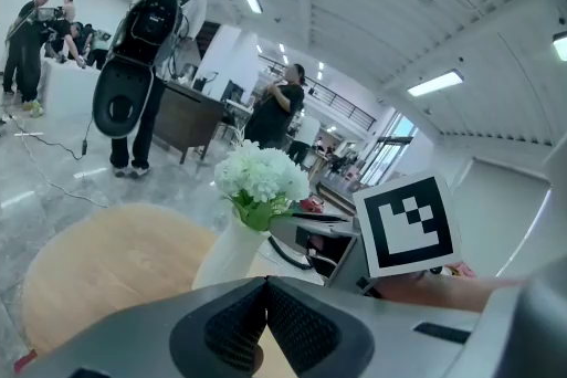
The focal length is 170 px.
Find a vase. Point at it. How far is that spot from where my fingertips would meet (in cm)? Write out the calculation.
Where the fingertips would meet: pixel (278, 270), depth ≈ 11.0 cm
Vase: pixel (229, 261), depth ≈ 26.2 cm
Ahead = object depth - fingertip depth = 26.2 - 11.0 = 15.2 cm
Right of the fingertips ≈ -7.0 cm
Down from the fingertips ≈ 5.9 cm
Distance = √(ahead² + right² + down²) = √(15.2² + (-7.0)² + 5.9²) = 17.7 cm
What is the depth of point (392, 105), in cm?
304.6
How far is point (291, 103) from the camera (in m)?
1.556
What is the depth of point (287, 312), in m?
0.084
